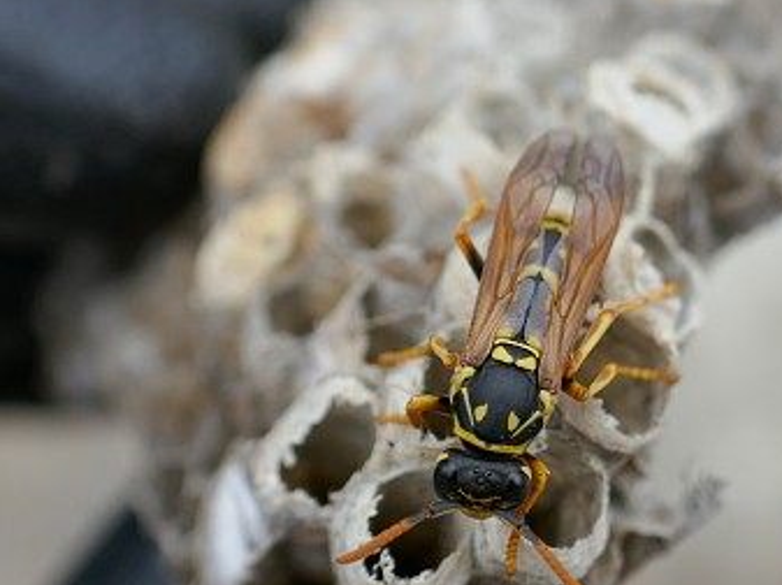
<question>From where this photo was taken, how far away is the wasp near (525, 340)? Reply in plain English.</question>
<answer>Around 0.101 m.</answer>
